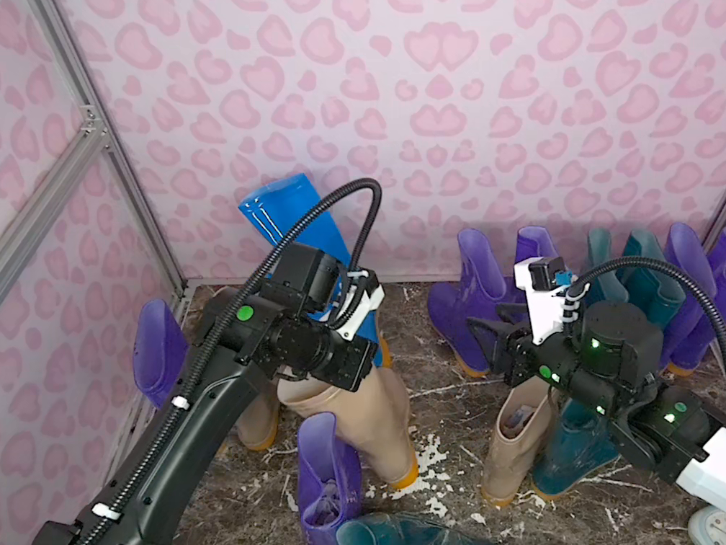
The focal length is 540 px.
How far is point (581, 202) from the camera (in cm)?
111.6
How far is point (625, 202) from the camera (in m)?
1.12
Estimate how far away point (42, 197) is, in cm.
80.2
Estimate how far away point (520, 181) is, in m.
1.08
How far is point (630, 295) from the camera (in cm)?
83.3
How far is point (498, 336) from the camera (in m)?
0.61
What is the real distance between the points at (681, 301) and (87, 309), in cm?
99.8
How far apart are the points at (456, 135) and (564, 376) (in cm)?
60.1
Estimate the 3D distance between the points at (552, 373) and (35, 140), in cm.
83.3
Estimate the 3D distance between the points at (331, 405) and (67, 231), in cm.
57.4
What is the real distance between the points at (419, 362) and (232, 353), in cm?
65.1
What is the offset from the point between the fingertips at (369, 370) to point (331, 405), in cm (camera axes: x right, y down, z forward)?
-4.6, 4.2, -4.0
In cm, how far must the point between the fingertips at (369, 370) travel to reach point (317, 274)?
21.1
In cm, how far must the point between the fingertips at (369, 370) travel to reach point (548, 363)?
25.4
